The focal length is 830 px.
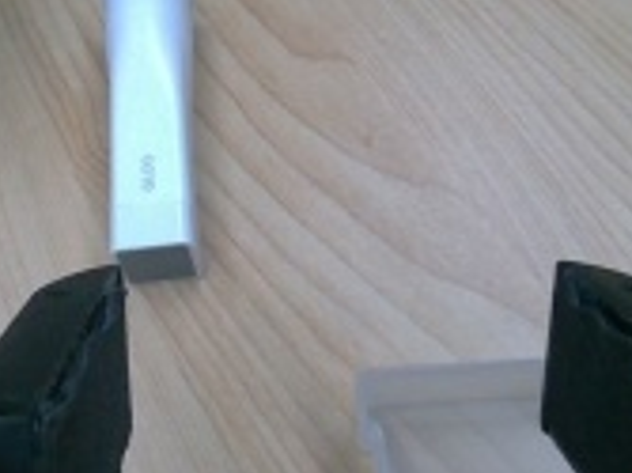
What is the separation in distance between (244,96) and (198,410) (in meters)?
0.093

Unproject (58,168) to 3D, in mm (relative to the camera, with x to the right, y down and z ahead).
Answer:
(-71, -19, 224)

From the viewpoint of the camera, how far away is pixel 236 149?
22.6 centimetres

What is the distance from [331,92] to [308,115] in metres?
0.010

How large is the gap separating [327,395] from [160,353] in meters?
0.041

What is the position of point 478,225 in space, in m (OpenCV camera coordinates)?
(0.041, -0.003, 0.213)

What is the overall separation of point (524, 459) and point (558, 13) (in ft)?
0.444

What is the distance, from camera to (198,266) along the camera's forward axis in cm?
20.3

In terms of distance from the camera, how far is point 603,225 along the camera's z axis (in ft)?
0.696

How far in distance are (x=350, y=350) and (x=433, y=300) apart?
0.95 inches

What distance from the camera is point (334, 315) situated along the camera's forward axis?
0.657 feet

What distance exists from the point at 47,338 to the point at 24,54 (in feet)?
0.615

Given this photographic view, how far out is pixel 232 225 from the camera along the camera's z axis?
8.41 inches

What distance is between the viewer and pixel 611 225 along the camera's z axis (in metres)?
0.212

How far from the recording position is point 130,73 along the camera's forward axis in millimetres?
210

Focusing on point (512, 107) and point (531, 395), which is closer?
point (531, 395)

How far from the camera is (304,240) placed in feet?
0.693

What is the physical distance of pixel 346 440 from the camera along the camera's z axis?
18.5 centimetres

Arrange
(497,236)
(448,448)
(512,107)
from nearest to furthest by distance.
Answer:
(448,448) → (497,236) → (512,107)

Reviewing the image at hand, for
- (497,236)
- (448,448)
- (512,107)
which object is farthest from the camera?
(512,107)

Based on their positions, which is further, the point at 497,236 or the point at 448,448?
the point at 497,236

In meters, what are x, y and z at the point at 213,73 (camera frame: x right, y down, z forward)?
(-0.030, -0.047, 0.240)

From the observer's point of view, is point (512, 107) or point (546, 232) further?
point (512, 107)
